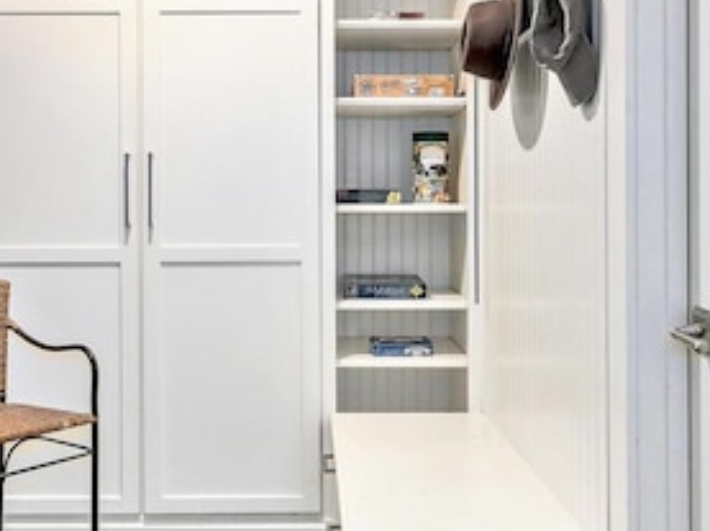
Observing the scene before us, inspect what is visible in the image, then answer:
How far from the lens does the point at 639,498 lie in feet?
5.22

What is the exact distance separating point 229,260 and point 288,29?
78 centimetres

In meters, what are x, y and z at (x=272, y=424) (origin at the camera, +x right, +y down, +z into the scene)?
(-0.28, 0.52, 2.81)

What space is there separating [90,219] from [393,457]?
4.05 feet

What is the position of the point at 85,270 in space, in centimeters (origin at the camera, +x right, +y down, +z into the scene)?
(-89, 2, 273)

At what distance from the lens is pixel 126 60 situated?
8.86 ft

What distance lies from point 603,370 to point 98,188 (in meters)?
1.72

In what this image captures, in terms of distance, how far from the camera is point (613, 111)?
1.63 meters

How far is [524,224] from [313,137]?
31.2 inches

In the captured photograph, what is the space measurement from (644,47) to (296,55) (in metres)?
1.42

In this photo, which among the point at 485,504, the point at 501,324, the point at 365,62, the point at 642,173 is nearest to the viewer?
the point at 642,173

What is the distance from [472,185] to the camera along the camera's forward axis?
9.40 ft

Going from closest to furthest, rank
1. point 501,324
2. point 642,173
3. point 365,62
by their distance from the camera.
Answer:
point 642,173 < point 501,324 < point 365,62

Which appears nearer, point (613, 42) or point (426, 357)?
point (613, 42)

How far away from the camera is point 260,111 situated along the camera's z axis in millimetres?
2755

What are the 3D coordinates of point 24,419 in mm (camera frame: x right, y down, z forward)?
(-899, 416, 2247)

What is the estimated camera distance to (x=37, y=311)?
107 inches

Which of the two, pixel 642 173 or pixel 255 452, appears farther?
pixel 255 452

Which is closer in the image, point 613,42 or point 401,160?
point 613,42

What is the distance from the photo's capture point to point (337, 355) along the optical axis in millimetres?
2984

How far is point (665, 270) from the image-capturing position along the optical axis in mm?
1598

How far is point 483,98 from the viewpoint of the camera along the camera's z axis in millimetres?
2810

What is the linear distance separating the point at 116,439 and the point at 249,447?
440 mm
